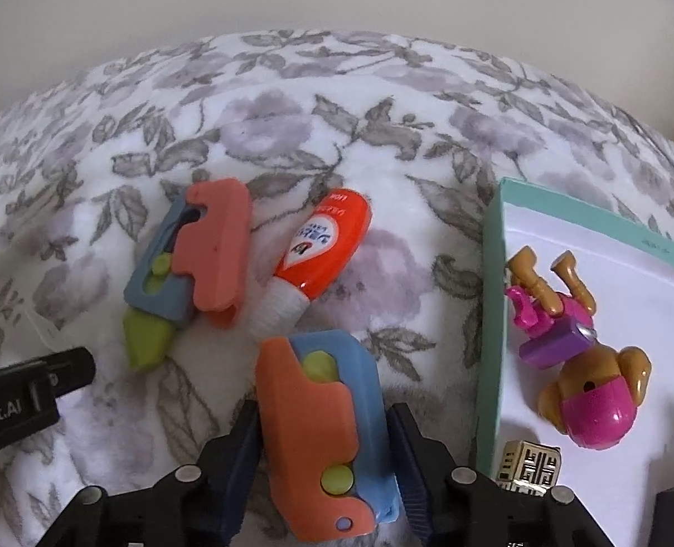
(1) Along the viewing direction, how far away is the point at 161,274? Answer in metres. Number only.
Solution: 0.14
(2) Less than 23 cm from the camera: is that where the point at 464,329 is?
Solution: Yep.
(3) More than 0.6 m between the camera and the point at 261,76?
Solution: Nope.
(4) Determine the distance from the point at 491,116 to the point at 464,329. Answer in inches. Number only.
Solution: 7
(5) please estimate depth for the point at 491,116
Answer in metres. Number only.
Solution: 0.21
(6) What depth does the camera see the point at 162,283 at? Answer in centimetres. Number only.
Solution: 14
